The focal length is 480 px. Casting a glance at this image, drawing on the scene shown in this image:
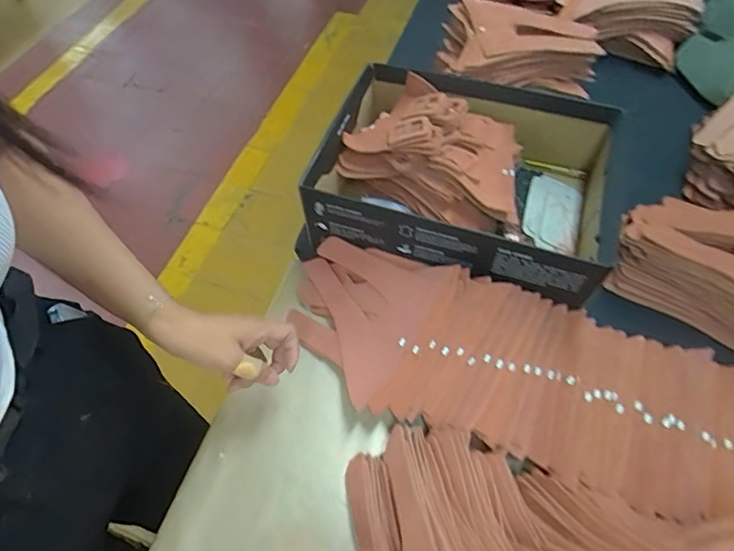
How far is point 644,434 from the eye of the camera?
472 mm

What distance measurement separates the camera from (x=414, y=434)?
18.85 inches

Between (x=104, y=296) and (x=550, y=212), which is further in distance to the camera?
(x=550, y=212)

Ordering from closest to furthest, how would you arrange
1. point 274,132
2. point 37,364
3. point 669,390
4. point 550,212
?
point 37,364, point 669,390, point 550,212, point 274,132

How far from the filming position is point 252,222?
161.1cm

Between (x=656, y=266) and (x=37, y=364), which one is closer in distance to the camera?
(x=37, y=364)

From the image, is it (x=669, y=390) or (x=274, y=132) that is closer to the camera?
(x=669, y=390)

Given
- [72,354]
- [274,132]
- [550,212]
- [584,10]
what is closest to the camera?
[72,354]

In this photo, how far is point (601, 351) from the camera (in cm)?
52.0

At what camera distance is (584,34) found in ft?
2.112

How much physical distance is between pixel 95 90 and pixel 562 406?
2.384m

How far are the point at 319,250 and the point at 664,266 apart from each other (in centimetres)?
39.3

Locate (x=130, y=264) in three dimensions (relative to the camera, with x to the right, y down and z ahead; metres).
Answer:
(-0.209, -0.010, 0.424)

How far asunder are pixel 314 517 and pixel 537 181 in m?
0.496

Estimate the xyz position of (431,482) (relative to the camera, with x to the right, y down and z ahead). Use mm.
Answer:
(56, 181, 422)

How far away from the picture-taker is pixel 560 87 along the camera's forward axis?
0.654 metres

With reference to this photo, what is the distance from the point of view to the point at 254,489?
1.655 ft

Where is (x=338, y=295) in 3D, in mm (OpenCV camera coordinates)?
(-35, 25, 593)

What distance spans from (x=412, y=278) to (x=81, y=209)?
0.330 meters

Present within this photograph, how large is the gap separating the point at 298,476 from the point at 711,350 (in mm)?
468

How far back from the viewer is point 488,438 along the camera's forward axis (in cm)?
48.5

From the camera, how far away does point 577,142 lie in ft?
2.080

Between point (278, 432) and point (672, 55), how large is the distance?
82.7 centimetres
